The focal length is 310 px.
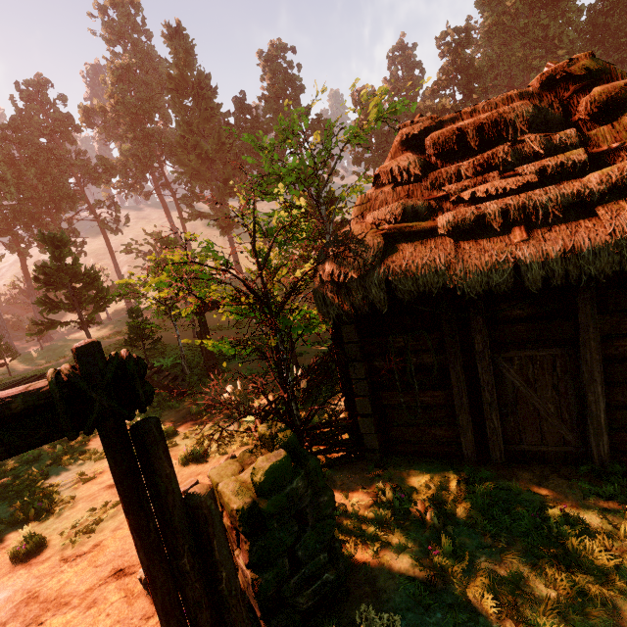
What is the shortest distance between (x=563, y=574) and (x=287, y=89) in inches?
2070

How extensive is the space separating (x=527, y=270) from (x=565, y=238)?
58 cm

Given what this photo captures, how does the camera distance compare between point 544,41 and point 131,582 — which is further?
point 544,41

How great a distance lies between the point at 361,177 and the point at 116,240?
72822mm

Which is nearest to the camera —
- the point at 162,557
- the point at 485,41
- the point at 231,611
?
the point at 162,557

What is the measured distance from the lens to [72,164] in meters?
37.0

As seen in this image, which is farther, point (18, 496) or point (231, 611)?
point (18, 496)

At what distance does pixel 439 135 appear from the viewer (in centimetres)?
571

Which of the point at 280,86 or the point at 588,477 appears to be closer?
the point at 588,477

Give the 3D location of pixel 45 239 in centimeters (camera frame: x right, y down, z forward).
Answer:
(-1723, -476, 2016)

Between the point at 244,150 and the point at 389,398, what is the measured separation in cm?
4713

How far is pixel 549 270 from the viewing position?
4.11 meters

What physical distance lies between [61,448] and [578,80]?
585 inches

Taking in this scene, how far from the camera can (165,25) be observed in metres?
39.5

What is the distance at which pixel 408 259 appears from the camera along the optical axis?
4.90 m

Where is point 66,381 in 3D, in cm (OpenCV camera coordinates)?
(-169, 47, 214)

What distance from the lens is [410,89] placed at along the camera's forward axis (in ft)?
162

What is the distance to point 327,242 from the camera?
6.07m

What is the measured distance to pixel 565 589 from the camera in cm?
333

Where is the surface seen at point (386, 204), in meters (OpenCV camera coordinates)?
(1.36, -2.03, 5.84)

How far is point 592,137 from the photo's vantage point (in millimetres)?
4602

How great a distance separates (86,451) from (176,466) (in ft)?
12.8

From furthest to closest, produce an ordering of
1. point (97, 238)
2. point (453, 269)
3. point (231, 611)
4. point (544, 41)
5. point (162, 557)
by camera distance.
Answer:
1. point (97, 238)
2. point (544, 41)
3. point (453, 269)
4. point (231, 611)
5. point (162, 557)
